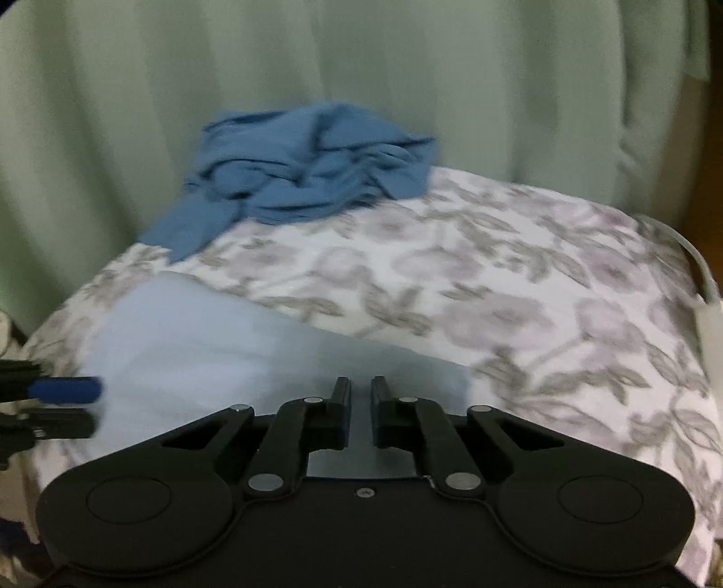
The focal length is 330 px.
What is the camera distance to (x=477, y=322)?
0.706ft

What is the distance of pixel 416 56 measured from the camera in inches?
12.77

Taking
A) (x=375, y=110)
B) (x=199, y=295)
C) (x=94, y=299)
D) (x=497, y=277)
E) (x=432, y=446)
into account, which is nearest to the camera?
(x=432, y=446)

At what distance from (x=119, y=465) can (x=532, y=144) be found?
446 millimetres

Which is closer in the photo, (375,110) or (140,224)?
(375,110)

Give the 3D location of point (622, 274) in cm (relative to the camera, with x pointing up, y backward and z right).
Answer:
(2.3, -23.2, 22.6)

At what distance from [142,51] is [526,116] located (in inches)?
22.06

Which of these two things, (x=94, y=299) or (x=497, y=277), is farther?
(x=94, y=299)

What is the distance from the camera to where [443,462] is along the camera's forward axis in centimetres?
6.2

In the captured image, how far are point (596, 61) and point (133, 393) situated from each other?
0.487 metres

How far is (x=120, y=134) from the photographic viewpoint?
1.246 ft

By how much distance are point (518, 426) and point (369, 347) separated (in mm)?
101

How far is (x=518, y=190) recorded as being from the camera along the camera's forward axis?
14.17 inches

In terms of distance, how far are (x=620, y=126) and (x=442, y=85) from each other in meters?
0.215

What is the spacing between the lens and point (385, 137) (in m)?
0.383

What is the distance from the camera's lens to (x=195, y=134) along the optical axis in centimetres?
46.8

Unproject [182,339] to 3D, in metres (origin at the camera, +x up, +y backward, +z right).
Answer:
(-0.024, -0.193, -0.118)

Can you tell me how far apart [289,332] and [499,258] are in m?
0.182

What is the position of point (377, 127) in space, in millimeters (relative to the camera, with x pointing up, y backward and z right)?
(221, -389, 16)

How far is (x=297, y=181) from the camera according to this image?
0.375 m

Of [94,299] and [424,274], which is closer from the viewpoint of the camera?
[424,274]

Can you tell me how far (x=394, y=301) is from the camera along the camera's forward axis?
24.1 cm

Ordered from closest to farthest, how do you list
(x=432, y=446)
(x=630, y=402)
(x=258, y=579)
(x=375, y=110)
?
(x=258, y=579), (x=432, y=446), (x=630, y=402), (x=375, y=110)
